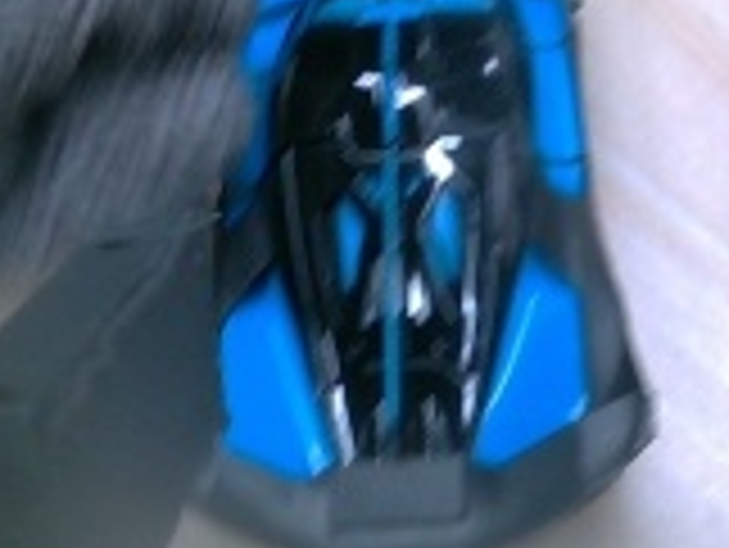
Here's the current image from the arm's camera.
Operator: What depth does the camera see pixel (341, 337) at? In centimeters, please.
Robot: 14.3
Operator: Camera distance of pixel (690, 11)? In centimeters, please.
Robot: 19.6
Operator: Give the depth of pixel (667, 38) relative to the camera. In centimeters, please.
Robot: 19.4
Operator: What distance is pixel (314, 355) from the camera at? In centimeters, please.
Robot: 14.2
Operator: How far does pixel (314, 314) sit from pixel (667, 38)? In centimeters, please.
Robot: 10.0
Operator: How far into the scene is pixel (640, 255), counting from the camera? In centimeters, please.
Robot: 17.1
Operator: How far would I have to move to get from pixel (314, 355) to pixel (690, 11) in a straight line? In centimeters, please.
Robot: 11.3
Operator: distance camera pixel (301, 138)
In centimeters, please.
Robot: 16.1
